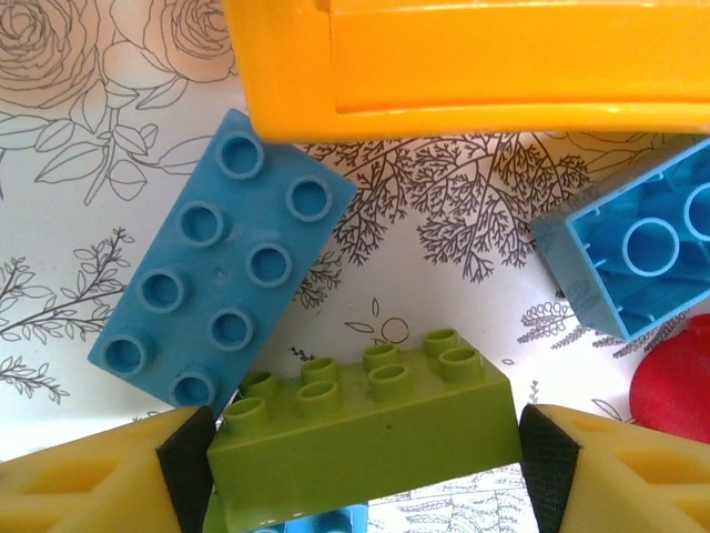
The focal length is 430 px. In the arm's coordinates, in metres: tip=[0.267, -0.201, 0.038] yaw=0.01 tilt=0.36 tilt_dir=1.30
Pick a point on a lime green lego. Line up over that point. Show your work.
Lime green lego: pixel (366, 428)
Where the gripper would land: (367, 425)
Error right in the image ≈ -0.001 m
Error up in the image ≈ 0.003 m
Image right, in the arm's axes = (cos(yaw), sin(yaw)) = (cos(0.01), sin(0.01)) = (1.000, 0.010)
Image up, in the arm's axes = (-sin(yaw), cos(yaw)) = (-0.010, 1.000)
Move = error right × image right + error up × image up = -0.001 × (1.000, 0.010) + 0.003 × (-0.010, 1.000) = (-0.001, 0.003) m
New position = tip + move = (0.267, -0.201) + (-0.001, 0.003) = (0.266, -0.198) m
Distance to move = √((-0.001)² + 0.003²) = 0.003 m
Lined up before moving (within 0.02 m)? 0.003 < 0.02, so yes
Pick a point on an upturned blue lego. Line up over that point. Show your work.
Upturned blue lego: pixel (643, 250)
Where the gripper would land: (367, 425)
Error right in the image ≈ 0.066 m
Error up in the image ≈ 0.036 m
Image right, in the arm's axes = (cos(yaw), sin(yaw)) = (cos(0.01), sin(0.01)) = (1.000, 0.010)
Image up, in the arm's axes = (-sin(yaw), cos(yaw)) = (-0.010, 1.000)
Move = error right × image right + error up × image up = 0.066 × (1.000, 0.010) + 0.036 × (-0.010, 1.000) = (0.066, 0.037) m
New position = tip + move = (0.267, -0.201) + (0.066, 0.037) = (0.333, -0.164) m
Distance to move = √(0.066² + 0.037²) = 0.076 m
Lined up before moving (within 0.02 m)? 0.076 ≥ 0.02, so no
